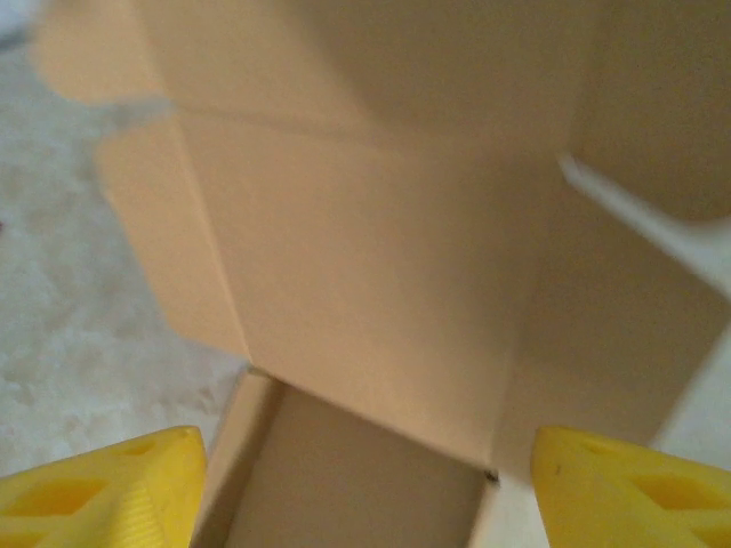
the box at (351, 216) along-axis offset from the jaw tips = 3.3 in
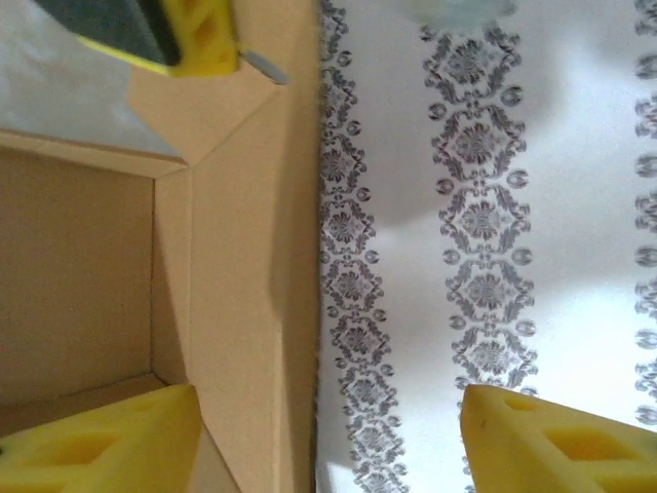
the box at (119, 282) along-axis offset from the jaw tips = 6.7 in
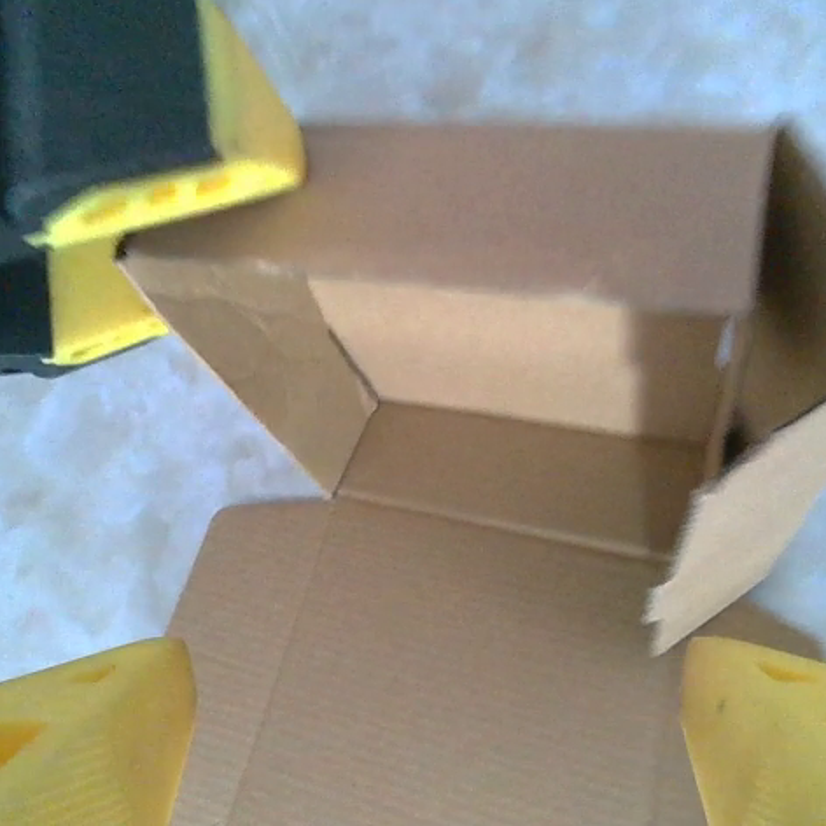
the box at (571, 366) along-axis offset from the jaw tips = 6.3 in
